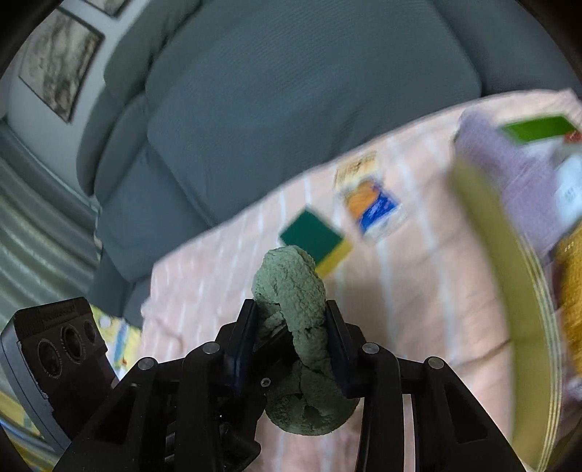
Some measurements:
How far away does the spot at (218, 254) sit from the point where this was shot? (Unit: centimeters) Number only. 44.9
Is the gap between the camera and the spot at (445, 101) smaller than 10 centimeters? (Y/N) N
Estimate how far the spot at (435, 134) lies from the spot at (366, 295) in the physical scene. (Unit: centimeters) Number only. 24.7
